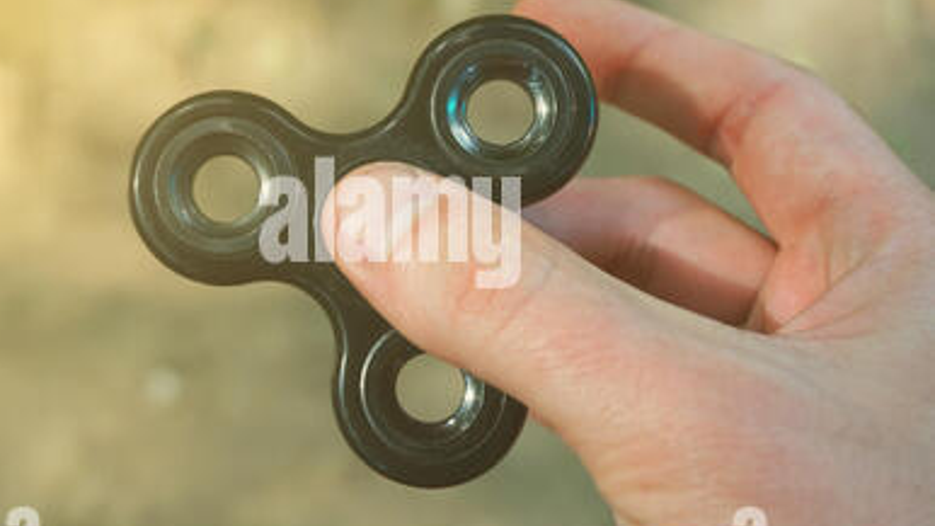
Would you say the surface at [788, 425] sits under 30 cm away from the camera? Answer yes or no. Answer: Yes.
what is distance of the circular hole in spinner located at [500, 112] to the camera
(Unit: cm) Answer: 26.9 cm.
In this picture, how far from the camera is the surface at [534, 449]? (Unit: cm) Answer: 26.7 cm.
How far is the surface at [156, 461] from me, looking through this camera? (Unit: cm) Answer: 26.3 cm.
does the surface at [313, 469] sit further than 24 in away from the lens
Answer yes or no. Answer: No.
